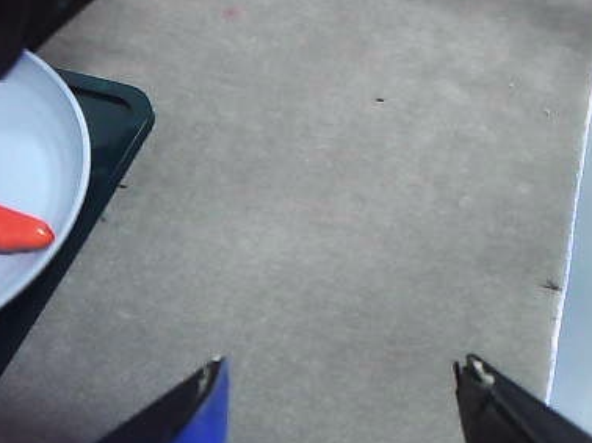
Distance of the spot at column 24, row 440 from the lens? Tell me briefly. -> Approximately 34.2 cm.
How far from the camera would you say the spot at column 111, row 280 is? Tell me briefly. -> Estimated at 39.0 cm.
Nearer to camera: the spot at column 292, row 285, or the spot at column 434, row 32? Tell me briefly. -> The spot at column 292, row 285 is closest.
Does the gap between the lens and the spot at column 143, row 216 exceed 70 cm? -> No.
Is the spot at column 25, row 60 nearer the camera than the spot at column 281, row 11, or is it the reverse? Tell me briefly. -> The spot at column 25, row 60 is closer to the camera.
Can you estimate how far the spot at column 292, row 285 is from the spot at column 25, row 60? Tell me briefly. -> I'd say 20.1 cm.
